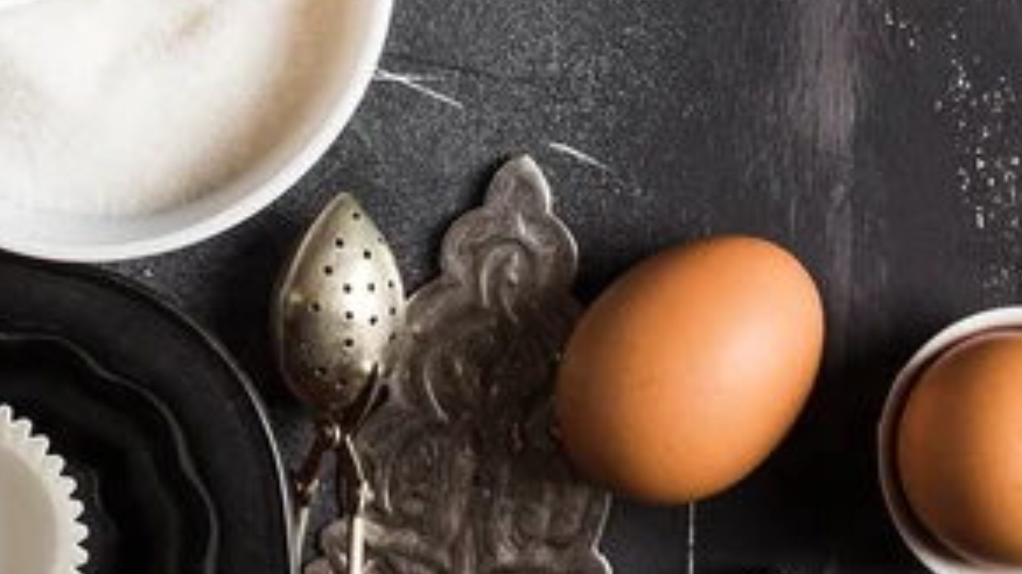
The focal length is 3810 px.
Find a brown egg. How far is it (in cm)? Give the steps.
Location: (691, 369)
Endpoints: (582, 474), (796, 260)
Size in the image = √((796 − 582)² + (474 − 260)²) = 303 px
Physical size ≈ 5.7 cm
Depth = focal length × physical size ÷ size in the image = 3810 × 5.7 ÷ 303 = 71.7 cm
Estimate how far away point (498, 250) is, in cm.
75.9
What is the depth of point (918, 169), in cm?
76.8
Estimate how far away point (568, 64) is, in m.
0.765
